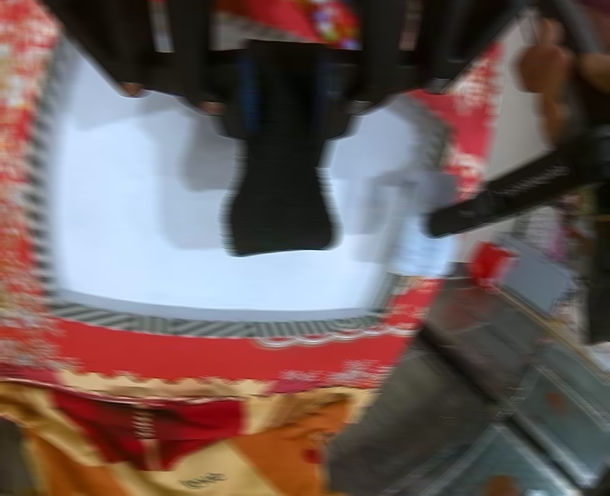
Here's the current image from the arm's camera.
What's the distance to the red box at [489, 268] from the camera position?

194.3 centimetres

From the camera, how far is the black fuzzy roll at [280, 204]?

9.7 centimetres

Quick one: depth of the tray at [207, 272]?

21.1 centimetres

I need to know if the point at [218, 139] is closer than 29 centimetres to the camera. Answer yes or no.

yes

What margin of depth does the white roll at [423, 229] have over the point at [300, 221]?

7.7 centimetres

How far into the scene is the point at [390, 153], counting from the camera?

23.4 centimetres

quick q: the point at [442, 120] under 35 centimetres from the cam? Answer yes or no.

yes

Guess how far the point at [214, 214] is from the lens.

19.2 centimetres

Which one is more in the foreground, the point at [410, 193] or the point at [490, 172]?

the point at [410, 193]

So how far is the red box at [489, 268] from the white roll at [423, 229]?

236.7 centimetres

